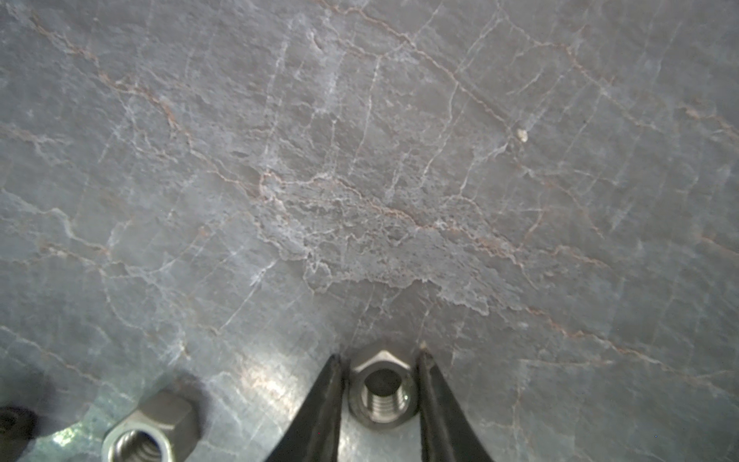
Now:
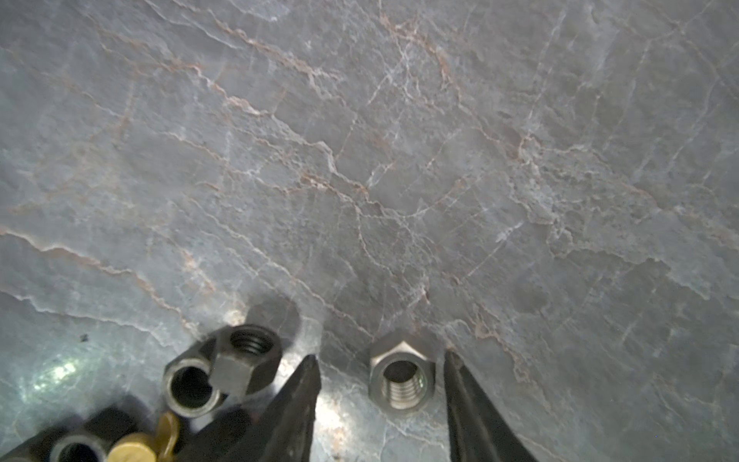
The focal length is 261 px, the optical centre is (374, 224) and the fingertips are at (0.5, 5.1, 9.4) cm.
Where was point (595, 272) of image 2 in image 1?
[360, 302]
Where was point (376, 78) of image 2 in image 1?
[103, 136]
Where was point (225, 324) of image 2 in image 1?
out of view
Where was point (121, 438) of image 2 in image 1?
out of view
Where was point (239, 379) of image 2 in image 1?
out of view
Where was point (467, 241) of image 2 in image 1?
[220, 289]
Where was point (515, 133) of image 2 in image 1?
[253, 170]
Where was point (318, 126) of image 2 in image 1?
[50, 193]
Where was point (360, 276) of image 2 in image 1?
[114, 340]
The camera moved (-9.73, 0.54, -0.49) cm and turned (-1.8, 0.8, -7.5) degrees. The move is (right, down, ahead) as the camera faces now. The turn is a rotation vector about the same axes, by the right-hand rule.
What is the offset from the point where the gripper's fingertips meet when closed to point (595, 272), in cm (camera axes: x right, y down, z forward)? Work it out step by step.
Same point in image 1: (360, 302)
Lens distortion: small
With the camera's turn undone = (360, 302) rotated by (1.8, -0.8, 7.5) degrees = (347, 291)
Disparity in x = 347 - 595 = -248 px
Pixels from centre = 347 - 374 = -27 px
Depth = (focal length * move right - pixels from centre * move ahead) / disparity = (261 * (-9.73) - (-27) * (-0.49)) / (-248) = (-2539.53 - 13.23) / (-248) = -2552.76 / (-248) = 10.3 cm
Right of the camera = (x - centre x) * depth / focal length = (595 - 374) * 10.3 / 261 = 8.7 cm
Down from the camera = (y - centre y) * depth / focal length = (272 - 224) * 10.3 / 261 = 1.9 cm
From the fingertips = (right, down, depth) - fingertips = (8.7, 1.9, 10.3) - (0.5, 5.1, 9.4) = (8.2, -3.2, 0.9) cm
Between the fingers? no
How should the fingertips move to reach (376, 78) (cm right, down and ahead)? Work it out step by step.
Same point in image 1: (103, 136)
Lens distortion: small
With the camera's turn undone = (103, 136) rotated by (1.8, -0.8, 7.5) degrees = (106, 89)
Disparity in x = 106 - 376 = -270 px
Pixels from centre = 106 - 374 = -268 px
Depth = (focal length * move right - pixels from centre * move ahead) / disparity = (261 * (-9.73) - (-268) * (-0.49)) / (-270) = (-2539.53 - 131.32) / (-270) = -2670.85 / (-270) = 9.9 cm
Right of the camera: about 0.1 cm
Down from the camera: about -5.2 cm
From the fingertips = (right, down, depth) - fingertips = (0.1, -5.2, 9.9) - (0.5, 5.1, 9.4) = (-0.4, -10.3, 0.5) cm
Between the fingers? no
